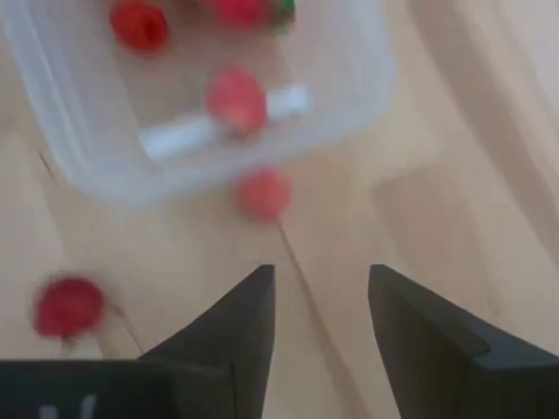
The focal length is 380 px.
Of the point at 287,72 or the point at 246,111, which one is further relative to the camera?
the point at 287,72

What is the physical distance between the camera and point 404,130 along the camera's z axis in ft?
0.626

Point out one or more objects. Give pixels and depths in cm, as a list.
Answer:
- red fruit (262,192): 16.4 cm

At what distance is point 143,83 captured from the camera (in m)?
0.180

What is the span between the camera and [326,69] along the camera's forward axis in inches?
7.53

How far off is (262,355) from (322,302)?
9.6 centimetres

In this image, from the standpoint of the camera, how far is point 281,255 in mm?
174

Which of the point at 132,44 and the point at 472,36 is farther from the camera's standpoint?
the point at 472,36

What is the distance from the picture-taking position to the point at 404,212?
7.24 inches

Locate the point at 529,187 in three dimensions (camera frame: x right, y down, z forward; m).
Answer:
(0.132, -0.011, 0.193)

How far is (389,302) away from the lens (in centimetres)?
8.8

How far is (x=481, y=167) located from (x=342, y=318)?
0.107 metres

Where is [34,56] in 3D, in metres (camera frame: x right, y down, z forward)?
(-0.113, -0.071, 0.178)

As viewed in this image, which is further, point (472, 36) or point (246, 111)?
point (472, 36)

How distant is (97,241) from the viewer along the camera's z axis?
0.550 feet

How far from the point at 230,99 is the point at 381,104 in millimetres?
80

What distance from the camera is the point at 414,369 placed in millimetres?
76

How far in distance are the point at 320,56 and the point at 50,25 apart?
0.426 ft
